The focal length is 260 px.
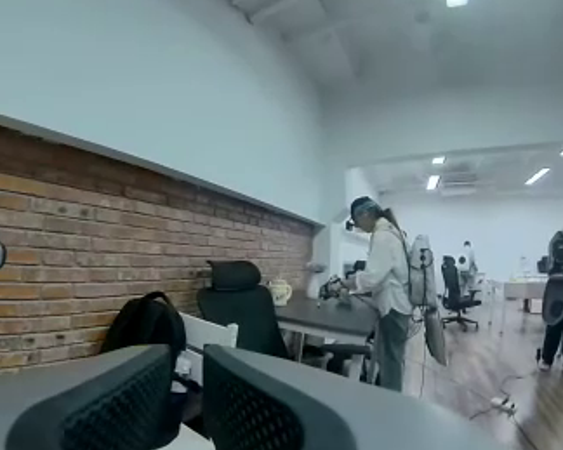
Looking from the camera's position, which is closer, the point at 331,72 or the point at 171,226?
the point at 171,226

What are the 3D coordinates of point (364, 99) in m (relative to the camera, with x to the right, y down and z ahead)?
(0.982, -1.371, 2.898)

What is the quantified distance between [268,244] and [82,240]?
55.69 inches

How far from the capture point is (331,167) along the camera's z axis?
9.829ft

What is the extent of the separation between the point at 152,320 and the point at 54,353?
0.385 metres

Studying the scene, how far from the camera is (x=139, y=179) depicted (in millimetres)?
975

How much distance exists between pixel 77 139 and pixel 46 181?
18.5cm

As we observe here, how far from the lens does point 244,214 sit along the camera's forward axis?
1.718m

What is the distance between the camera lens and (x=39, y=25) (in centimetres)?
44.9

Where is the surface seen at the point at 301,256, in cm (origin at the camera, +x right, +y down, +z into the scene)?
(19.9, 30.4, 264.7)

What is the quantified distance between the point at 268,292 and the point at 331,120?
91.06 inches

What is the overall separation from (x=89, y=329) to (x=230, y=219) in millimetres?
1005

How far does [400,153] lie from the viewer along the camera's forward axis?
275.1 centimetres

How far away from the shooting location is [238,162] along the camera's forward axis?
4.712 ft

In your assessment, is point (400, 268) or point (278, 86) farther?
point (278, 86)

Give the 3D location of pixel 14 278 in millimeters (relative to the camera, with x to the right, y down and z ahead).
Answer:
(-786, 179, 514)

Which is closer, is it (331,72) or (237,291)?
(237,291)

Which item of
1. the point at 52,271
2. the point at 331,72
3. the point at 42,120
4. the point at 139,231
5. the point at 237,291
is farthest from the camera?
the point at 331,72

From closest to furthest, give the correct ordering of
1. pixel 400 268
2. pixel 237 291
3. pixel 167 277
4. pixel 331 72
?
pixel 167 277 < pixel 237 291 < pixel 400 268 < pixel 331 72

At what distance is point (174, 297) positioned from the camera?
3.774 feet

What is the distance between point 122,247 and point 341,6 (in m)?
2.495

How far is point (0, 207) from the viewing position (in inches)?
18.87

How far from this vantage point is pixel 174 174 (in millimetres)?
1060
